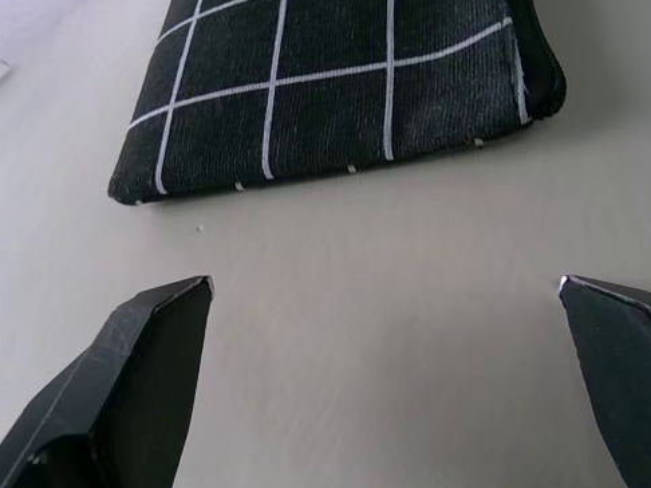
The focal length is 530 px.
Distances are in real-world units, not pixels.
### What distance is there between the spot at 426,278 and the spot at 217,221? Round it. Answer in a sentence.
The spot at 426,278 and the spot at 217,221 sit about 7 cm from each other.

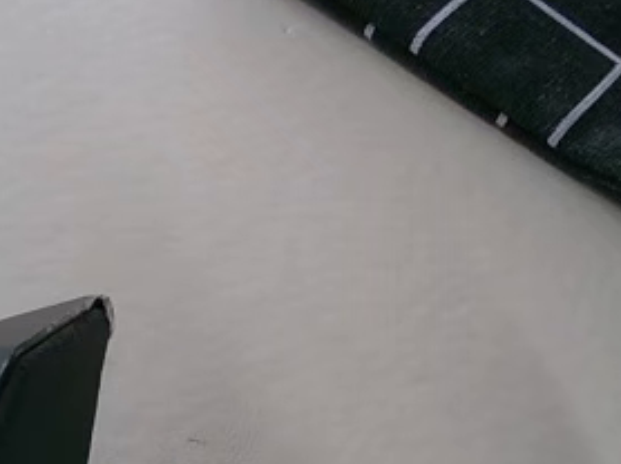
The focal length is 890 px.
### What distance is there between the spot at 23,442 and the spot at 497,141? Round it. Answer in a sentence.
The spot at 23,442 and the spot at 497,141 sit about 14 cm from each other.

